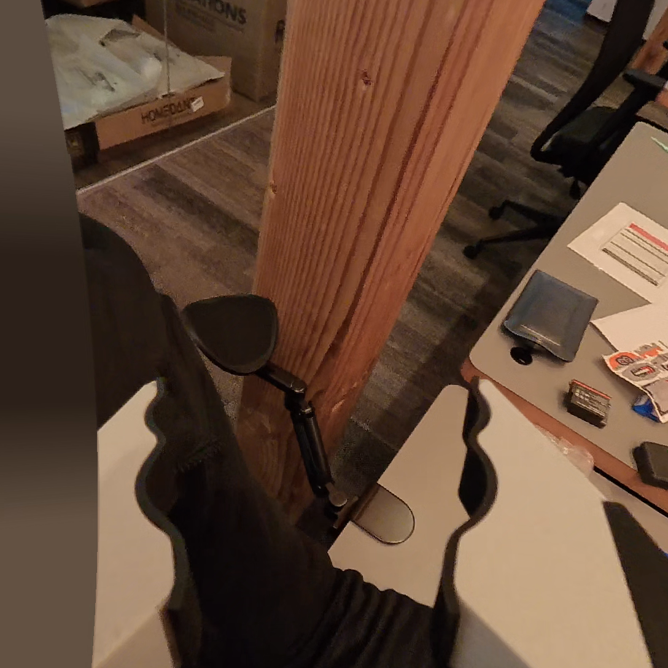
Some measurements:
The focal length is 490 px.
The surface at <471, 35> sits 17 inches from the camera.
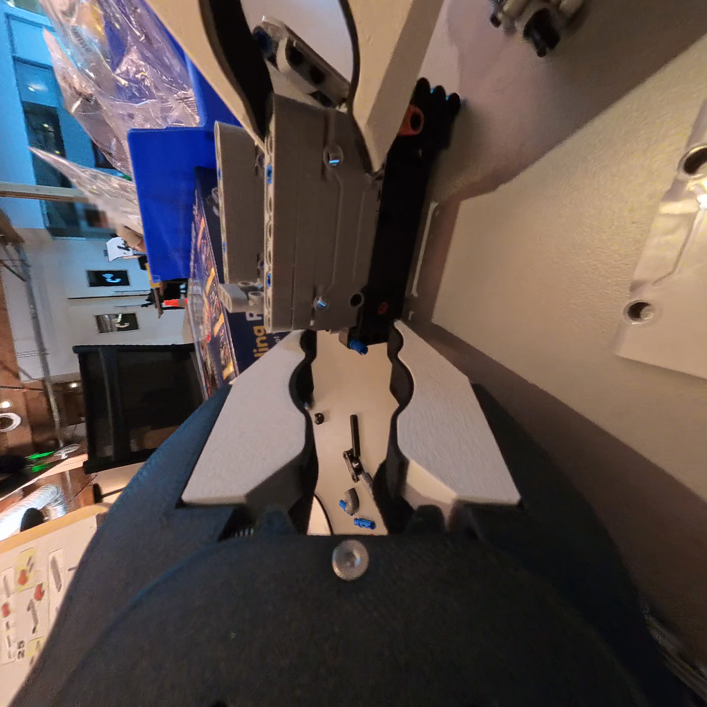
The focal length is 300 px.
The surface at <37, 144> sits 194 inches from the camera.
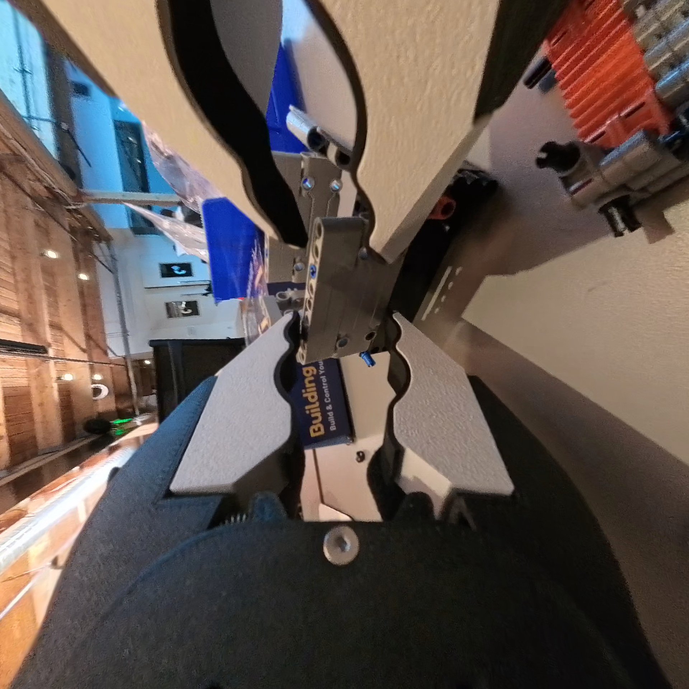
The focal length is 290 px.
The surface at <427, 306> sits 6 inches from the camera.
